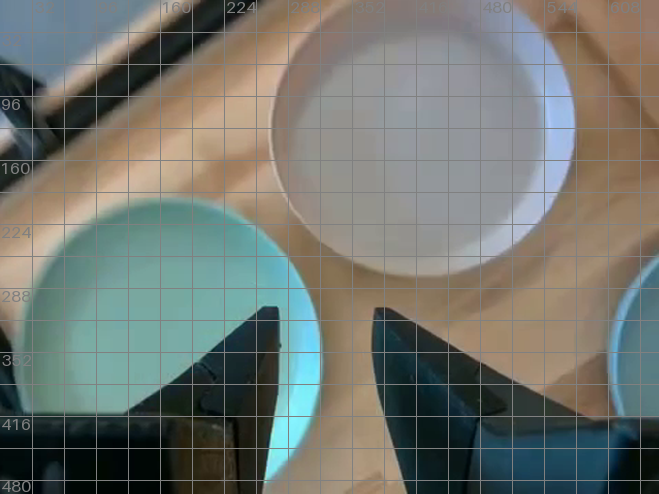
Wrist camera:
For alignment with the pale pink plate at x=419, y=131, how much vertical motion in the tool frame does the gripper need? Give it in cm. Shift 3.0 centimetres up to line up.
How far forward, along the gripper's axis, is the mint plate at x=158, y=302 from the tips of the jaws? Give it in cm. That'd be 17.9 centimetres.
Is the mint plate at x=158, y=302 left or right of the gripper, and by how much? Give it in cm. It's 10.3 centimetres to the left.
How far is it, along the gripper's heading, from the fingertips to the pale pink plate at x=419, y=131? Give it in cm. I'd say 20.8 centimetres.
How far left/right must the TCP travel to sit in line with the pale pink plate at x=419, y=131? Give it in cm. 7.4 centimetres to the right.
